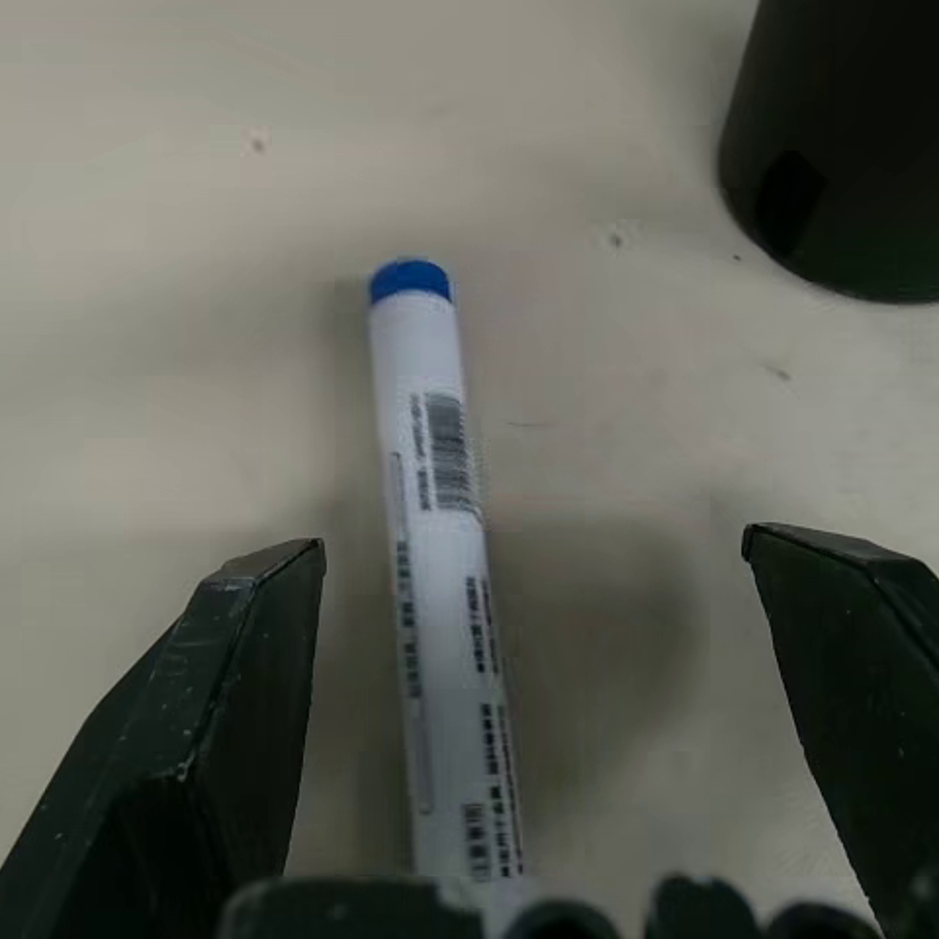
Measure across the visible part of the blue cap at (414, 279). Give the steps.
True size ≈ 1.3 cm
Edges: (369, 282), (447, 278)
Size in pixels = sqrt((447 - 369)^2 + (282 - 278)^2) = 78 px
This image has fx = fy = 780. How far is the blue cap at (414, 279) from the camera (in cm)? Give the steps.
Distance = focal length * true size / size in pixels = 780 * 1.3 / 78 = 13.0 cm
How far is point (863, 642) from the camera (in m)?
0.076
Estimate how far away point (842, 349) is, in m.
0.138
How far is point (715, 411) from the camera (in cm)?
13.1
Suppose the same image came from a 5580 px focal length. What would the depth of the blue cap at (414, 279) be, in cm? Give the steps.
Distance = focal length * true size / size in pixels = 5580 * 1.3 / 78 = 93.0 cm
